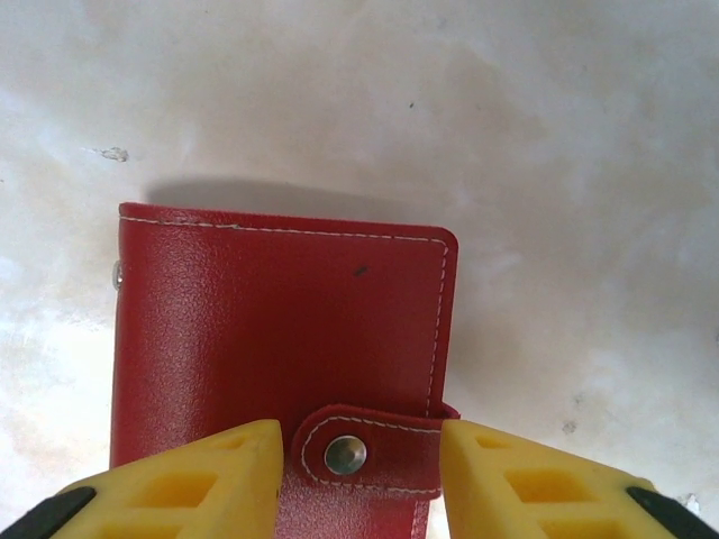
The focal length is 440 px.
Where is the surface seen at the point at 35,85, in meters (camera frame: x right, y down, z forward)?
(-0.074, -0.043, 0.099)

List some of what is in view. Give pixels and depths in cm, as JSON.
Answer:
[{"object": "silver metal snap", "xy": [345, 455], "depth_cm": 9.9}]

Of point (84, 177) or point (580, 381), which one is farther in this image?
point (580, 381)

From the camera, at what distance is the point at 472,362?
0.404 ft

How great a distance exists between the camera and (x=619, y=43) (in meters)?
0.115

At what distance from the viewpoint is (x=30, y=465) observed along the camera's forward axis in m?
0.110

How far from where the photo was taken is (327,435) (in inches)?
3.88

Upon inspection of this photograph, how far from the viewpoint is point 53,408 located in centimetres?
10.9

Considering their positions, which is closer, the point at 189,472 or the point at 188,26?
the point at 189,472

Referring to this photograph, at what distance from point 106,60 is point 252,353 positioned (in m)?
0.075

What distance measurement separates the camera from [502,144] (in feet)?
0.379

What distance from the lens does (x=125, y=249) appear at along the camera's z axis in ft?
0.302

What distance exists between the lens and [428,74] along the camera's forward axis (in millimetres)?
110

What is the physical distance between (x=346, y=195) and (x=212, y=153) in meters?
0.034

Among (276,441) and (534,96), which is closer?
(276,441)

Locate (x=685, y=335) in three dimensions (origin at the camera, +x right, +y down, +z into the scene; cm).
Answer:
(9.8, 1.8, 13.1)

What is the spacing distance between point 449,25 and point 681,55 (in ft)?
0.213

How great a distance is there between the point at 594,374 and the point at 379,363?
0.235ft
